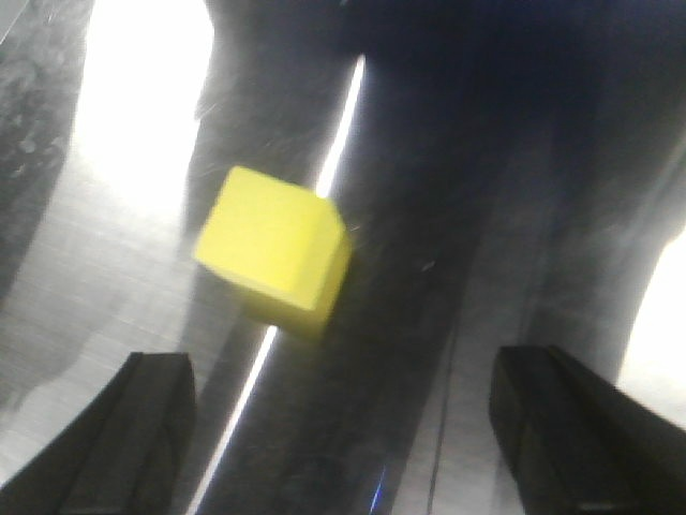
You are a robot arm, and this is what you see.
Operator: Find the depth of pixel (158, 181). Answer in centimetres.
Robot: 38.0 centimetres
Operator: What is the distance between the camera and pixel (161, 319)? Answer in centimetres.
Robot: 34.9 centimetres
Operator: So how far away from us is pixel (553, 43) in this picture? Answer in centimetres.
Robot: 38.8 centimetres
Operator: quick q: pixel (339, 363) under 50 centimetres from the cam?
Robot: yes
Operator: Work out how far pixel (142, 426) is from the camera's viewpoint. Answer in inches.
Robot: 3.5 inches
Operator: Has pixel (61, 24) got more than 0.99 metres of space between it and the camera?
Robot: no
